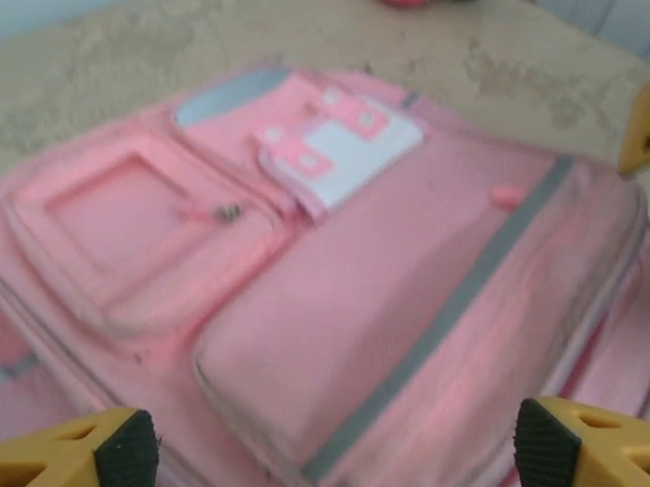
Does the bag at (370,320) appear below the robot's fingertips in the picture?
no
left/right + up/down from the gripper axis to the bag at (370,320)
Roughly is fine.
right by 2cm, down by 6cm
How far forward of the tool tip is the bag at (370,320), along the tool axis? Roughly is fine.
12cm
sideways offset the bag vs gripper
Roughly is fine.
right by 2cm
